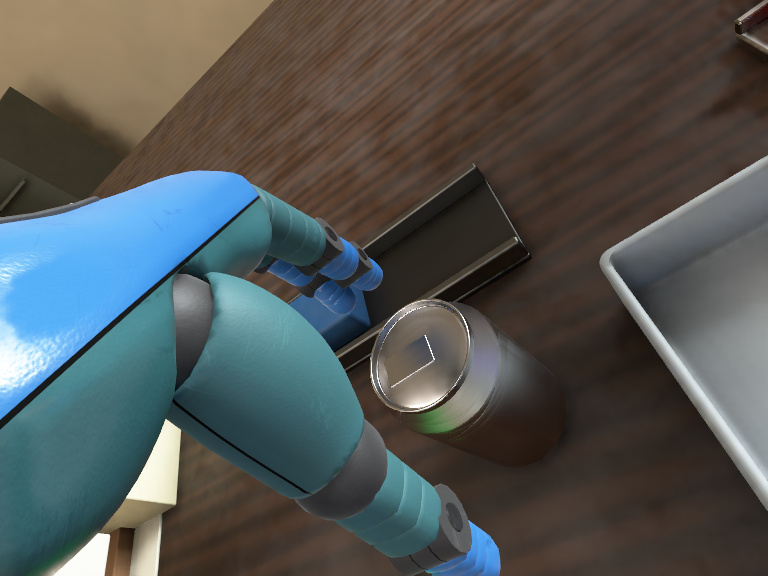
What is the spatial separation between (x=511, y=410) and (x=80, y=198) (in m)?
2.29

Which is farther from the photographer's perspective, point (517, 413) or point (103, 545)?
point (103, 545)

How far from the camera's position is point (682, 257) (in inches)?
9.91

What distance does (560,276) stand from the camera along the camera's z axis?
1.003 feet

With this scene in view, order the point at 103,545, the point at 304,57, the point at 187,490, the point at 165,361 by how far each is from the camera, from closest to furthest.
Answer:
the point at 165,361 < the point at 103,545 < the point at 187,490 < the point at 304,57

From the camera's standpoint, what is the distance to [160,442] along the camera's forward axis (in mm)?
462

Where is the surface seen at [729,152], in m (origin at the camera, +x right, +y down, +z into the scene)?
(0.196, -0.077, 0.275)

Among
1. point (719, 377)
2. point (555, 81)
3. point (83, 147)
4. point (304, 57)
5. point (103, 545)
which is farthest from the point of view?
point (83, 147)

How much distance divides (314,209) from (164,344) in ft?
1.50

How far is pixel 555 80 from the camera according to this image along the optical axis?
38.3 cm

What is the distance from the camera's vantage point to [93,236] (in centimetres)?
7.2

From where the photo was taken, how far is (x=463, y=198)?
38.0 cm

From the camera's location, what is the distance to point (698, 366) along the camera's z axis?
9.26 inches

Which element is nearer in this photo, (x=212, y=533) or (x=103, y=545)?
(x=103, y=545)

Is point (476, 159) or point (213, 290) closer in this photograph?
point (213, 290)

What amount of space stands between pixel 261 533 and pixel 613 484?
257mm

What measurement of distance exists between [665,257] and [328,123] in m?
0.43

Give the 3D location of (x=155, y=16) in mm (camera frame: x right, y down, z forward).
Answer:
(-1018, -1209, 2152)

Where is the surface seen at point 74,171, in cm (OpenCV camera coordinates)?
(-133.6, -50.3, 208.7)

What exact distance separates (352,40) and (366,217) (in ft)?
1.06

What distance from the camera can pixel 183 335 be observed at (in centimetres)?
7.9

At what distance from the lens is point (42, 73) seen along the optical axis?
2226 millimetres

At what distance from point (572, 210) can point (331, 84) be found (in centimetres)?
41.5
